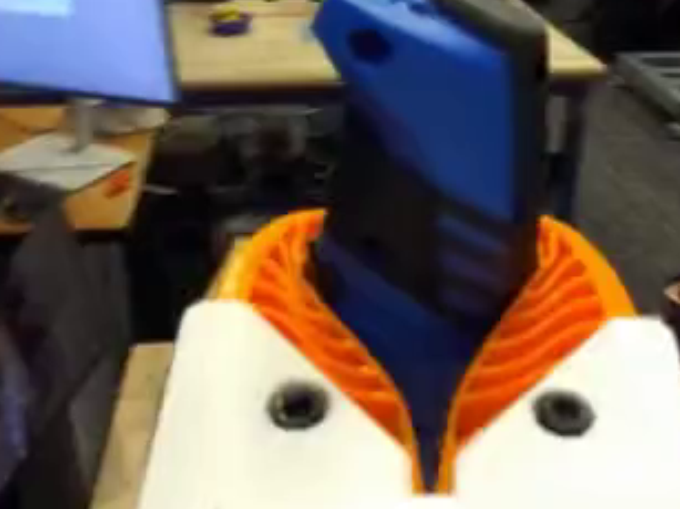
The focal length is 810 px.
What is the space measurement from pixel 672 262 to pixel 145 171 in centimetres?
269.0

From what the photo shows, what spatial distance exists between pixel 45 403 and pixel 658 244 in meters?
3.478

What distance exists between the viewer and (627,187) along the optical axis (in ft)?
14.373

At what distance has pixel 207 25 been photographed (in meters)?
3.178

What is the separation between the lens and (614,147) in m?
4.883

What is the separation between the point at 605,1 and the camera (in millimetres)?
5925

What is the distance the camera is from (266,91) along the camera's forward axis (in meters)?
2.576

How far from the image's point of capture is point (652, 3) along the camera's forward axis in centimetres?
588.9

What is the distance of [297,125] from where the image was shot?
3629 millimetres

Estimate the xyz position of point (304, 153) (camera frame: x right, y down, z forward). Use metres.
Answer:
(-0.154, -0.449, 3.593)

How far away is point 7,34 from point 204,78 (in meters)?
0.919

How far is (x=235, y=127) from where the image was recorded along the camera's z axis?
322.1 cm

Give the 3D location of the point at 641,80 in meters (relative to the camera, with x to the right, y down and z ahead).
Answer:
(2.171, -1.252, 5.624)

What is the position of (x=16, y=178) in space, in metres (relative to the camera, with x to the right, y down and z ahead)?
(-0.671, -0.163, 1.744)

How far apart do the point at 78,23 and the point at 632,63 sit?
4.976m

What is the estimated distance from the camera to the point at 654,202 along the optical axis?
4206 mm
